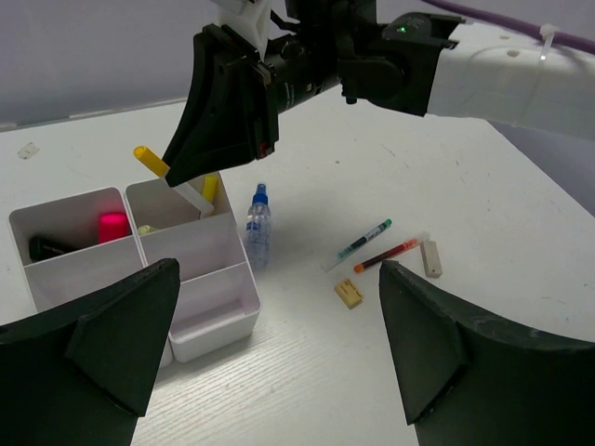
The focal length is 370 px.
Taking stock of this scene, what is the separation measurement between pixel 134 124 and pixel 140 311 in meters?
0.558

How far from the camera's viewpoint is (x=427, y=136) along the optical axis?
0.703 metres

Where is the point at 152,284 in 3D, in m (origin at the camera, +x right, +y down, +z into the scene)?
(-0.046, 0.020, 0.123)

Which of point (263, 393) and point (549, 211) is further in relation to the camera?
point (549, 211)

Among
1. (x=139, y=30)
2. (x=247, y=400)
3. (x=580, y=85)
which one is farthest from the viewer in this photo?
(x=139, y=30)

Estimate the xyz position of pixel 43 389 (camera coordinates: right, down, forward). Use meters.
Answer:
(-0.048, 0.031, 0.070)

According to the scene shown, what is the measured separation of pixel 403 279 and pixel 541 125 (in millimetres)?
234

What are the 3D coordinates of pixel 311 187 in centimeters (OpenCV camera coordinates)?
(3.4, -6.2, 57.6)

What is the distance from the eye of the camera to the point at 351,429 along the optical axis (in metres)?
0.384

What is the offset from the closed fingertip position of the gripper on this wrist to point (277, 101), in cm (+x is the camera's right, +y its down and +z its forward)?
(-0.5, -12.1, 15.5)

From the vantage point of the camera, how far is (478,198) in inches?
24.55

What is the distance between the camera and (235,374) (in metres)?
0.398

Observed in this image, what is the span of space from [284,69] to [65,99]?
1.539 ft

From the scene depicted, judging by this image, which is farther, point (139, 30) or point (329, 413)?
point (139, 30)

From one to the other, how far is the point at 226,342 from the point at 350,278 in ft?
0.608

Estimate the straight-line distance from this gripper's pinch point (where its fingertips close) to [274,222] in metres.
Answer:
0.377

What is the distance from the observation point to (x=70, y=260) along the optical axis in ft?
1.088

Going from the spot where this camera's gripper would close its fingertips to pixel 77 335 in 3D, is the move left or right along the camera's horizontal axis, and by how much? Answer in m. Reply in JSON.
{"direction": "left", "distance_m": 0.042}

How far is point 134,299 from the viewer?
109mm

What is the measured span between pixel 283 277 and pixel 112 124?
377 millimetres

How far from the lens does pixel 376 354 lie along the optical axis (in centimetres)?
43.7

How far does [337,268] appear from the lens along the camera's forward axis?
497 mm

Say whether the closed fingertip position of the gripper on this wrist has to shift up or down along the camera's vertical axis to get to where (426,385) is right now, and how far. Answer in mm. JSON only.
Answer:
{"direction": "down", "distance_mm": 26}

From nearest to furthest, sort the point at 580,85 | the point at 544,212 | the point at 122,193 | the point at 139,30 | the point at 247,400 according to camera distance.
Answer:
the point at 580,85 → the point at 122,193 → the point at 247,400 → the point at 139,30 → the point at 544,212

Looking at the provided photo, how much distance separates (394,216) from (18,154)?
22.22 inches

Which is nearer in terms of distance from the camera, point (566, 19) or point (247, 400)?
point (247, 400)

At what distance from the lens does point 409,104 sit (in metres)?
0.298
